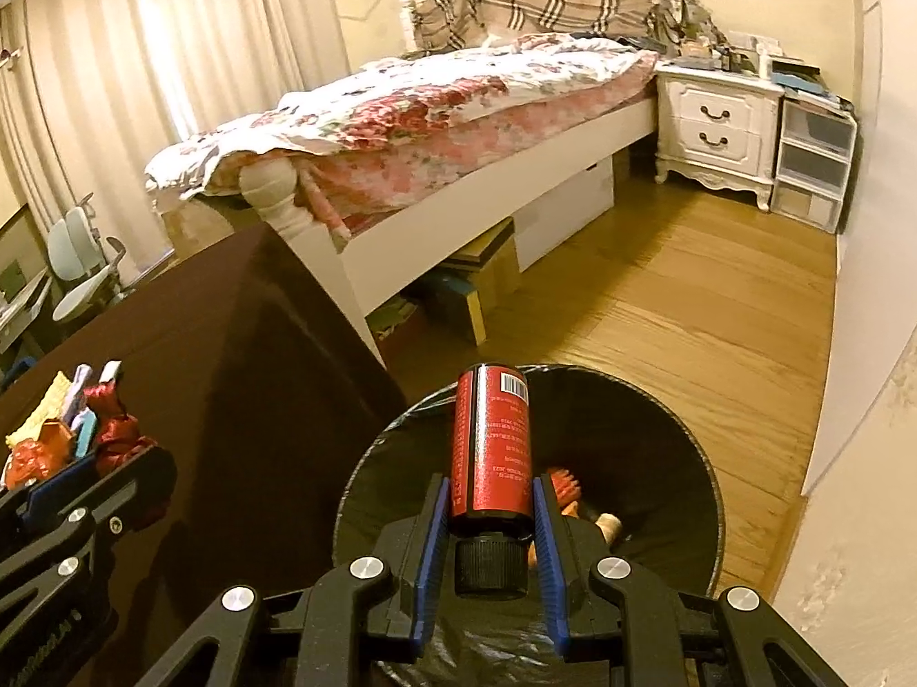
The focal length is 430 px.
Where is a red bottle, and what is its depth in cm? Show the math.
Location: (492, 468)
Opposite edges: (450, 480), (531, 480)
Size in pixels = 531 − 450 = 81 px
Real size ≈ 2.2 cm
Depth = focal length × real size ÷ size in pixels = 430 × 2.2 ÷ 81 = 11.7 cm
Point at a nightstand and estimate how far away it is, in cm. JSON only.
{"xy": [719, 120], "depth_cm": 126.5}
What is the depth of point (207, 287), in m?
0.305
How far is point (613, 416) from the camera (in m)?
0.330
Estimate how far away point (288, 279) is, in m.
0.368
